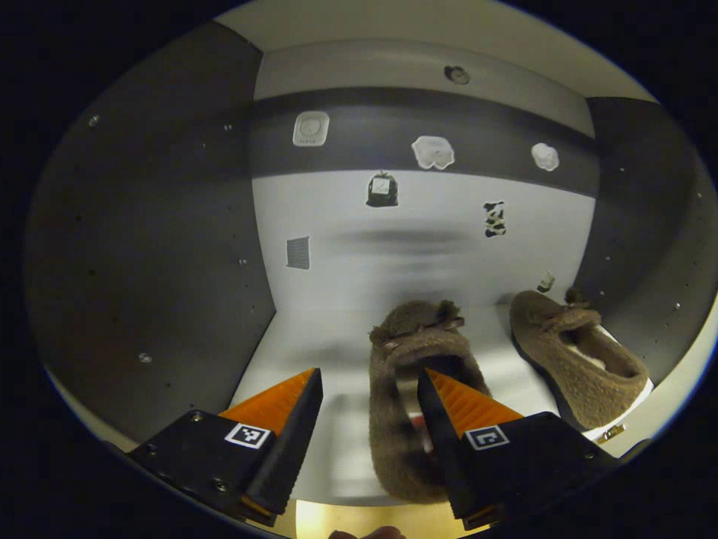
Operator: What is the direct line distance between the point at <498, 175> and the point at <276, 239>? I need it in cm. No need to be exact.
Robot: 26
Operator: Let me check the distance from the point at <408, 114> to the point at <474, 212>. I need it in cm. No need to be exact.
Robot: 13
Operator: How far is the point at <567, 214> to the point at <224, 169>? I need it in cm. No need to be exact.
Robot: 38
